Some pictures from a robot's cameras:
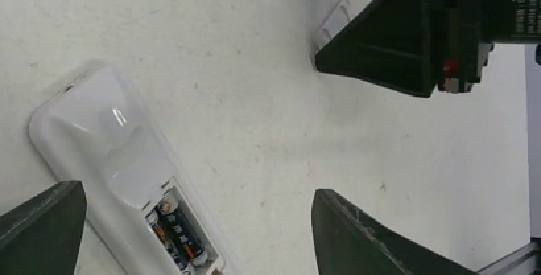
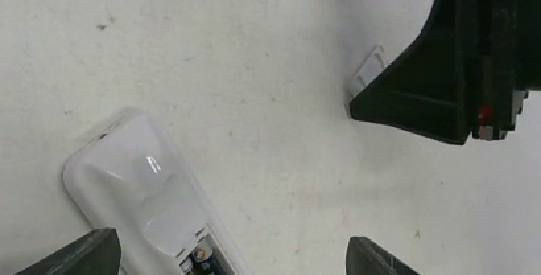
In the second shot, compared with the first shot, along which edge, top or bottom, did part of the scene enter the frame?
top

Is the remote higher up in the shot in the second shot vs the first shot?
no

